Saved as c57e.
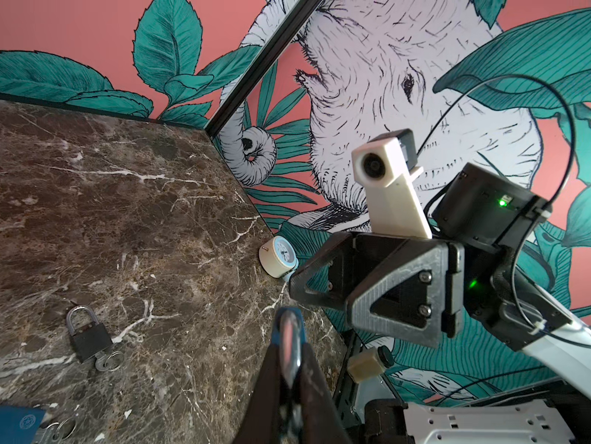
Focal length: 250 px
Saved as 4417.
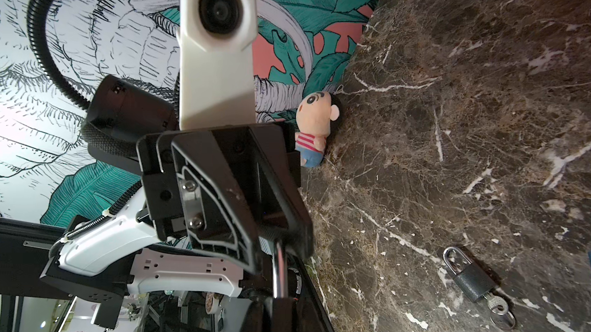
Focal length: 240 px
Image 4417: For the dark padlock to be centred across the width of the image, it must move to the left.
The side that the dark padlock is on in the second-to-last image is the left.
